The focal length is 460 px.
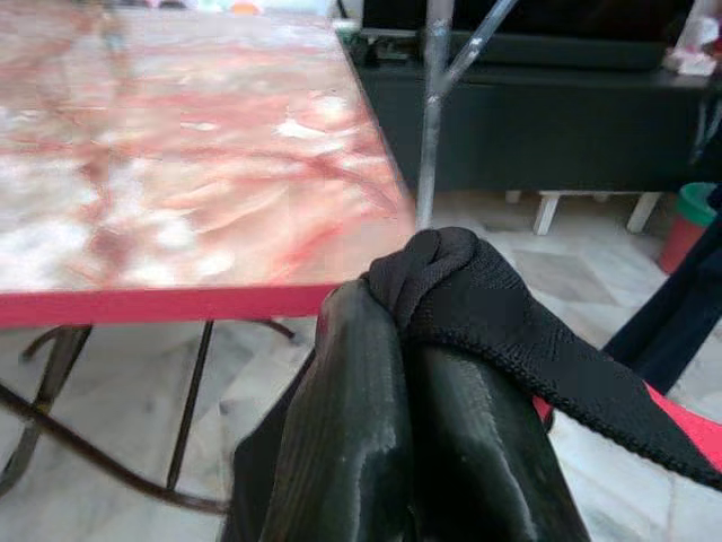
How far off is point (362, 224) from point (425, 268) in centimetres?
16.2

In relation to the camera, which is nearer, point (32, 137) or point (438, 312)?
point (438, 312)

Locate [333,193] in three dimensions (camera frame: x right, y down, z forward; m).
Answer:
(-0.018, -0.045, 0.266)

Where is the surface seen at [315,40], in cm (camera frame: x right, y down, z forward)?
(-7.3, -34.4, 67.8)

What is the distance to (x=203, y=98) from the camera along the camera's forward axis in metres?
0.389

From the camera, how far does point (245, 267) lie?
8.07 inches

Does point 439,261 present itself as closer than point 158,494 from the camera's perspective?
Yes

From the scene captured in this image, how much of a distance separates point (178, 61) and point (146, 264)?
389 millimetres

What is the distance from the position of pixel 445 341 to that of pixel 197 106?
14.44 inches

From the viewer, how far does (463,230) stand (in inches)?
3.55

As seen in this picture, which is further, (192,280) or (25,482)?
(25,482)

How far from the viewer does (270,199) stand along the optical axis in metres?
0.255

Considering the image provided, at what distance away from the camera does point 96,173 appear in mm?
266

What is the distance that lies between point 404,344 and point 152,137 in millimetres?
303

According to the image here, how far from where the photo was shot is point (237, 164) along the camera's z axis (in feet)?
0.942

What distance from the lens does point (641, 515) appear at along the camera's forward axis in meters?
0.908

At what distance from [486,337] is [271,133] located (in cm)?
30.0

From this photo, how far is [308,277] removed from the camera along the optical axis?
203 millimetres

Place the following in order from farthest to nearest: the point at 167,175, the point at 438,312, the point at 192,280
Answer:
1. the point at 167,175
2. the point at 192,280
3. the point at 438,312

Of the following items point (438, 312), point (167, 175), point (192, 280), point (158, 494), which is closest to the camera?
point (438, 312)

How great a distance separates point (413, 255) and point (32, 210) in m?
0.231

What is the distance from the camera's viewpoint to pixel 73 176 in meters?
0.262

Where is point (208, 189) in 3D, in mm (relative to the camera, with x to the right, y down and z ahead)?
(-88, -46, 259)
